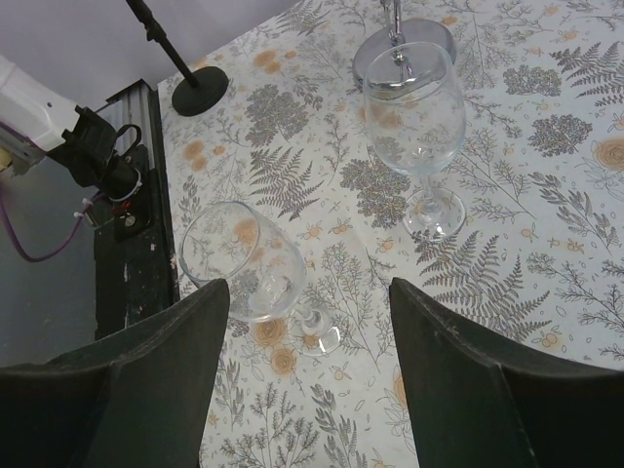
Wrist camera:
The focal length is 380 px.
Comparing the point at column 53, row 174 with the point at column 510, row 265, the object at greater depth is the point at column 53, row 174.
The estimated depth of the point at column 359, row 138 from the camera is 52.3 cm.
The estimated depth of the point at column 107, row 256 from the camera is 59.1 cm.
The camera is separated from the point at column 340, row 305 by 41.7 cm.
